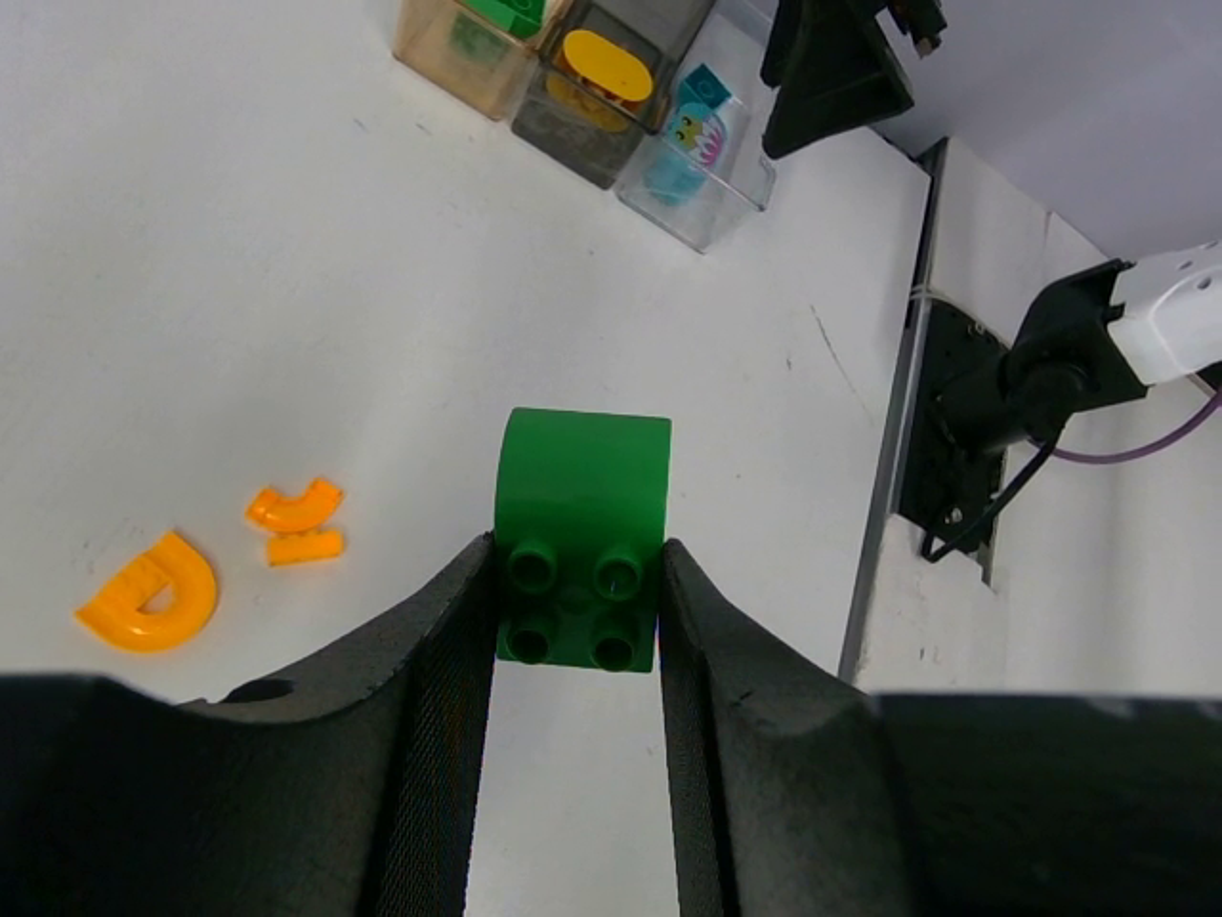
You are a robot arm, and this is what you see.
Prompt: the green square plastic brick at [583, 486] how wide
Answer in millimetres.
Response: Around 31 mm, I'd say.

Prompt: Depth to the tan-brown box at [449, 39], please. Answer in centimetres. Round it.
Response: Depth: 42 cm.

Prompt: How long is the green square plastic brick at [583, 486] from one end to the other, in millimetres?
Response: 49 mm.

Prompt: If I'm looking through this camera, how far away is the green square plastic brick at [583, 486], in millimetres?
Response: Looks like 137 mm.

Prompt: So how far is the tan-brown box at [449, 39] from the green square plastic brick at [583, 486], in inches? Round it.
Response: About 15 in.

